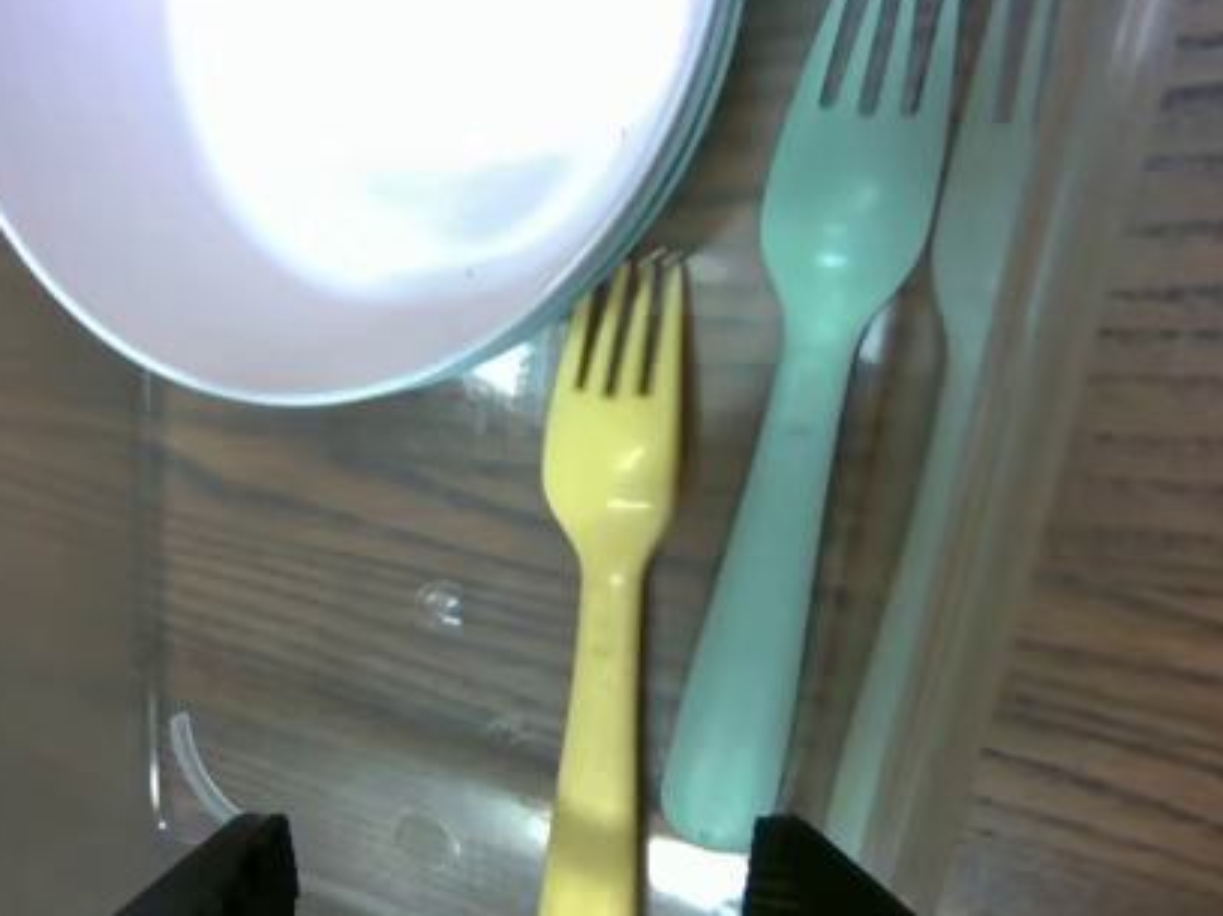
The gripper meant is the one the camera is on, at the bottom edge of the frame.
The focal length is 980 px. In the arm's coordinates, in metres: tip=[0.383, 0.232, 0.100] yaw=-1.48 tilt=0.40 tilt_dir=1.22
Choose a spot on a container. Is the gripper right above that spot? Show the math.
Container: pixel (139, 563)
Spot straight below the gripper: (698, 561)
Error right in the image ≈ -0.140 m
Error up in the image ≈ -0.018 m
Image right, in the arm's axes = (cos(yaw), sin(yaw)) = (cos(-1.48), sin(-1.48)) = (0.091, -0.996)
Image up, in the arm's axes = (-sin(yaw), cos(yaw)) = (0.996, 0.091)
Move = error right × image right + error up × image up = -0.140 × (0.091, -0.996) + (-0.018) × (0.996, 0.091) = (-0.031, 0.138) m
Target = tip + move = (0.383, 0.232) + (-0.031, 0.138) = (0.352, 0.370) m
Distance to move = √((-0.031)² + 0.138²) = 0.141 m
Lined up (within 0.02 m)? 0.141 ≥ 0.02, so no
